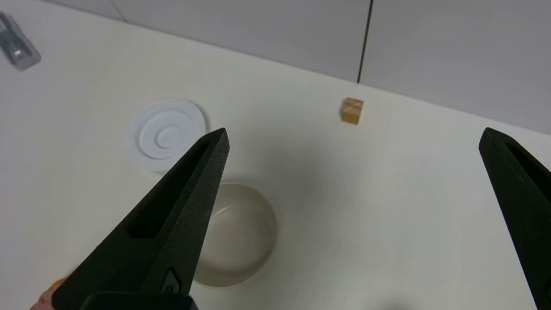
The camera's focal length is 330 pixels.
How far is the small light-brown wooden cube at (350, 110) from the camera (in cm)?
46.2
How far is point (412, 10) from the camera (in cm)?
36.2
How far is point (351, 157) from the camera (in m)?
0.463
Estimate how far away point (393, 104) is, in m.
0.505
